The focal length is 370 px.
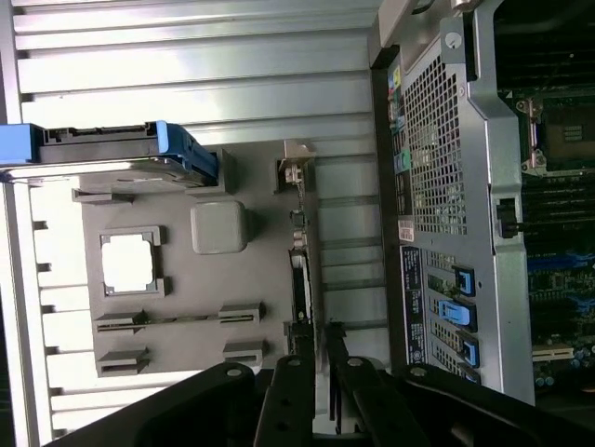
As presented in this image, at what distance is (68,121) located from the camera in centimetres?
34.4

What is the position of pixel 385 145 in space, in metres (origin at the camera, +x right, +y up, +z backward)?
(0.080, 0.074, -0.329)

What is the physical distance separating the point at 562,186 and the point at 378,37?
21.4cm

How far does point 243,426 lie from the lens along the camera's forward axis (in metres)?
0.098

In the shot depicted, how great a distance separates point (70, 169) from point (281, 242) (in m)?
0.189

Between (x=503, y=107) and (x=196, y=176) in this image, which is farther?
(x=196, y=176)

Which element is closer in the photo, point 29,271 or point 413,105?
point 413,105

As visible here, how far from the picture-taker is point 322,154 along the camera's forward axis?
346mm

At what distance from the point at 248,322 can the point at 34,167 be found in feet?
0.654

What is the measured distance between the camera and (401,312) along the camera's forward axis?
0.335 meters

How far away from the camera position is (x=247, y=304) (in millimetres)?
338

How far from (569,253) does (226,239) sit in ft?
1.044

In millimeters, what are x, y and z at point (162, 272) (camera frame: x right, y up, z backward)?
(-125, -41, -340)

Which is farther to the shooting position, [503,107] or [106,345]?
[106,345]

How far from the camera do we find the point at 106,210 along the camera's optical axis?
337 millimetres

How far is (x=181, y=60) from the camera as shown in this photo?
0.343m

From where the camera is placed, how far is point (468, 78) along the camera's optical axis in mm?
194
